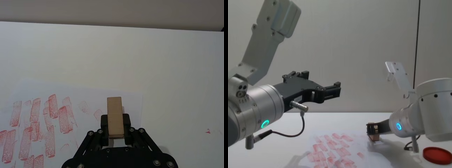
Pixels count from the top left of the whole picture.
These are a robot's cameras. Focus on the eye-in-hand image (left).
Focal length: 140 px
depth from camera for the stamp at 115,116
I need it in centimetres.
16.8
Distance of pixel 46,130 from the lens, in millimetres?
195
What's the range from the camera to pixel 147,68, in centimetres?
23.6
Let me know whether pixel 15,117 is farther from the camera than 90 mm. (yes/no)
yes
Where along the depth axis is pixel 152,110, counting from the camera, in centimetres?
19.9
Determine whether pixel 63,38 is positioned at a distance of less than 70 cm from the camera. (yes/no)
yes
